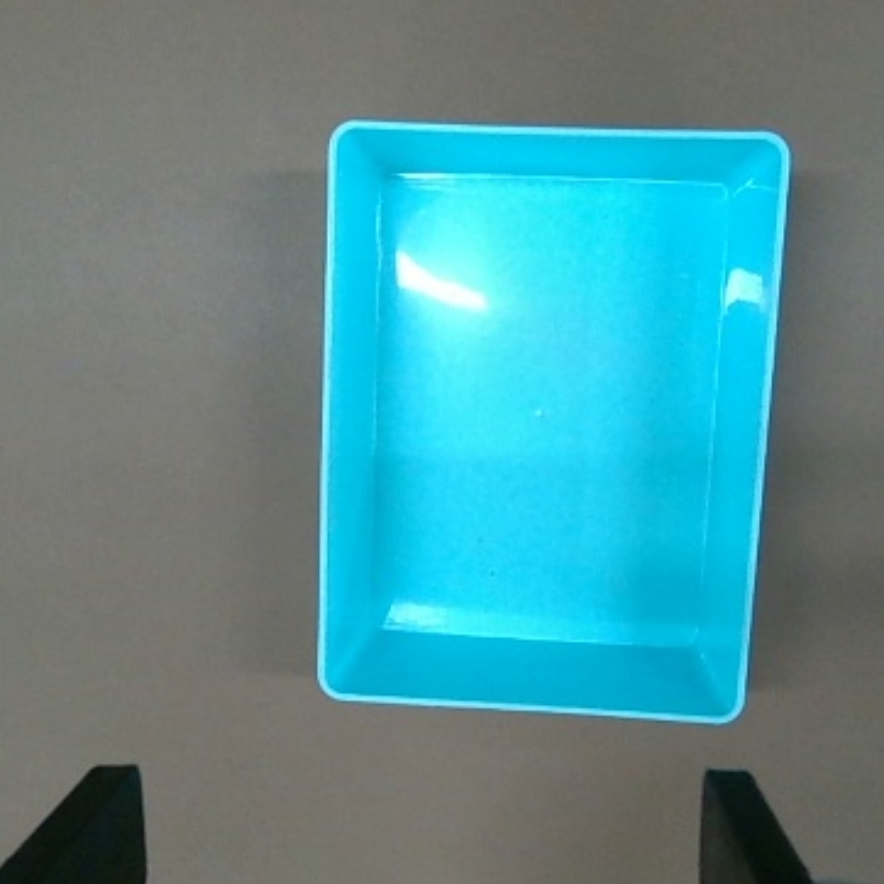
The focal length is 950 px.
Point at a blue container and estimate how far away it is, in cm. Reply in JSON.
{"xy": [548, 433], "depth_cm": 61.4}
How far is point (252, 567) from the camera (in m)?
0.64
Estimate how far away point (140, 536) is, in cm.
64.0
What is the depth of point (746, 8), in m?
0.57
